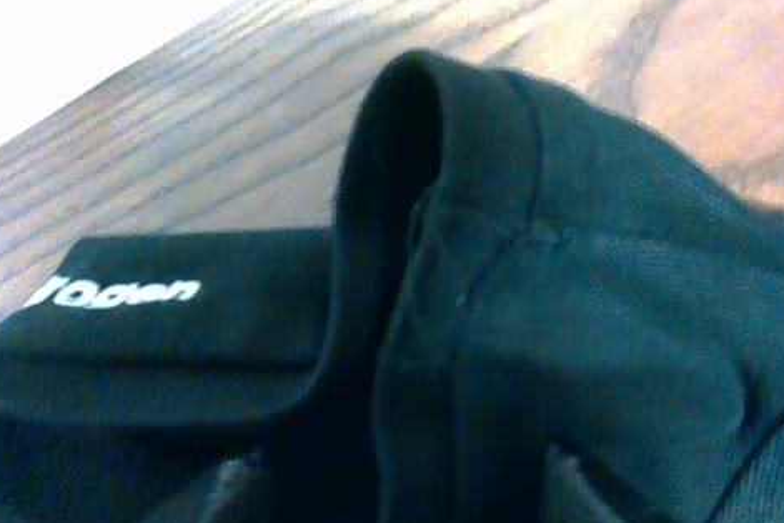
Tell me whether the navy garment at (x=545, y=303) is left or right of the end effector. Use a full sentence.
Aligning the TCP with the navy garment requires a shift to the right.
TCP to the white logo, side/vertical/depth components (centimeters)? Use a full sentence.
The gripper-frame move from the fingertips to the white logo is 6.1 cm left, 2.4 cm up and 1.8 cm forward.
Approach-axis distance from fingertips to the navy garment, please. [centimeters] Use a full sentence.
The forward distance from the fingertips along the gripper's pointing direction to the navy garment is 0.6 cm.
In the wrist camera, up or down from the end effector centerline, how far is the navy garment (centimeters)? Use a full sentence.
According to the wrist camera, the navy garment sits relative to the claw's center line at 2.9 cm up.
